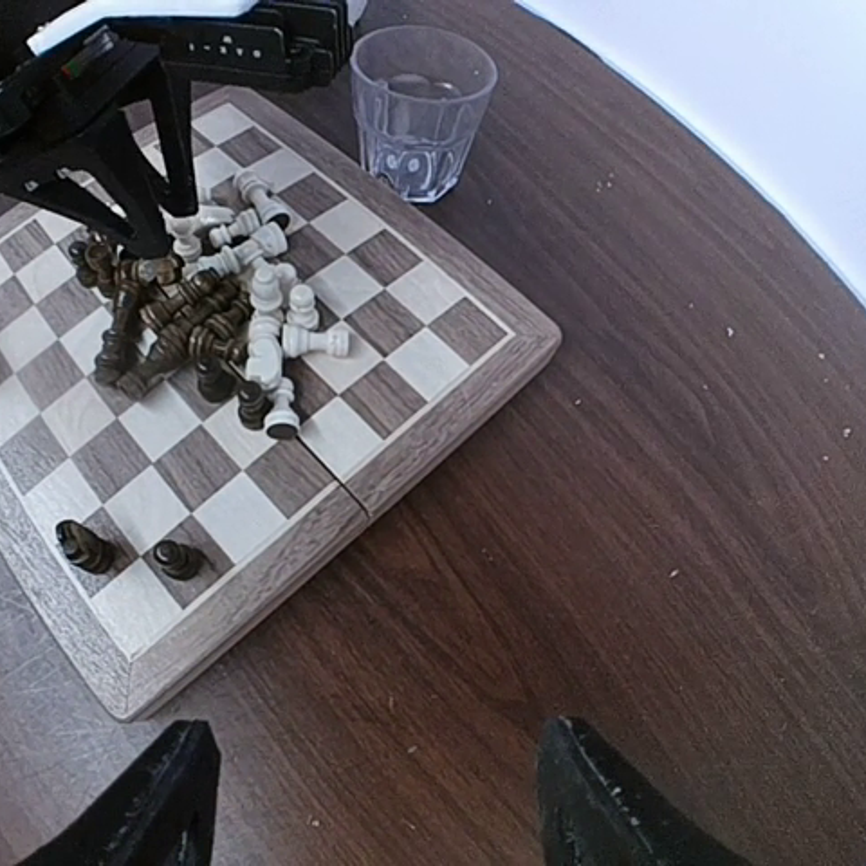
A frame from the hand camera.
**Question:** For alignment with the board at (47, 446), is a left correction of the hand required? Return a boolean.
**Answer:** true

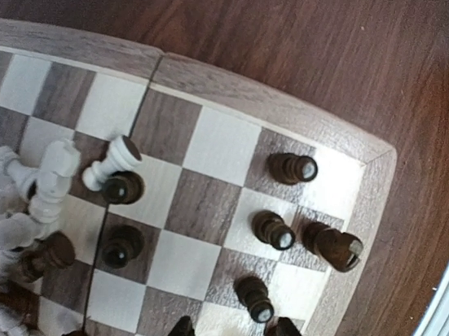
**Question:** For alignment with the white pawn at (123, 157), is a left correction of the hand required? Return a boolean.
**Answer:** true

